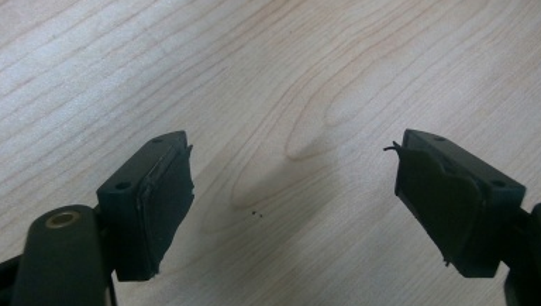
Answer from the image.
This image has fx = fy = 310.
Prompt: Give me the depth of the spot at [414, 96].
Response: The camera is 13.7 centimetres from the spot at [414, 96].

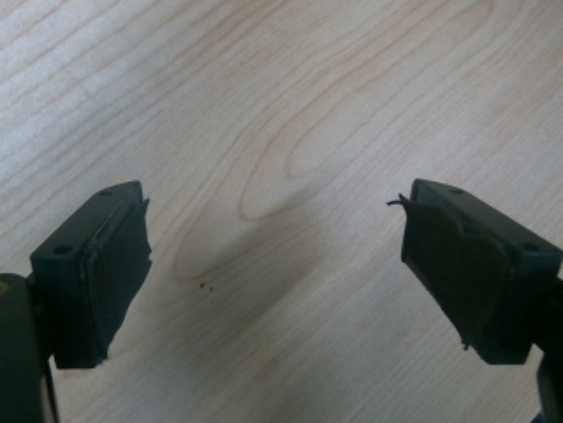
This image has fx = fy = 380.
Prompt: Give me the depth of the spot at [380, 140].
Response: The camera is 14.2 centimetres from the spot at [380, 140].

